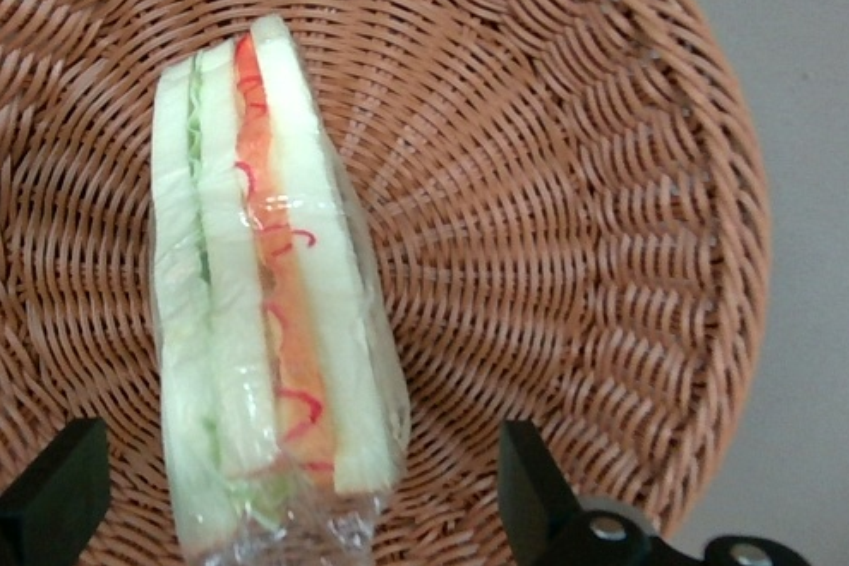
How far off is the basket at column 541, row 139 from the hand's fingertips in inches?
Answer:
5
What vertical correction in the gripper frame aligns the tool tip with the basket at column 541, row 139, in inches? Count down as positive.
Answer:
-3
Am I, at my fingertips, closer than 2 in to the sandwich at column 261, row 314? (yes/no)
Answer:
yes
